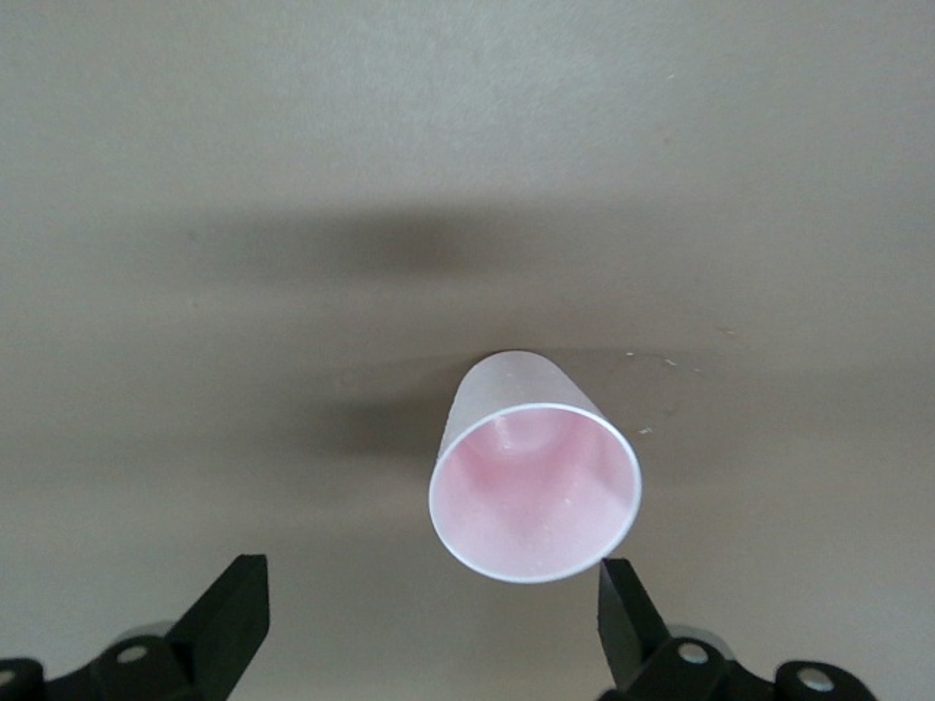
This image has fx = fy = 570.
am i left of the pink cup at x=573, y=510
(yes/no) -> yes
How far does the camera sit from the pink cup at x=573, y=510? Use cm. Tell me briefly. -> From the viewpoint of this photo, the pink cup at x=573, y=510 is 23.8 cm away.
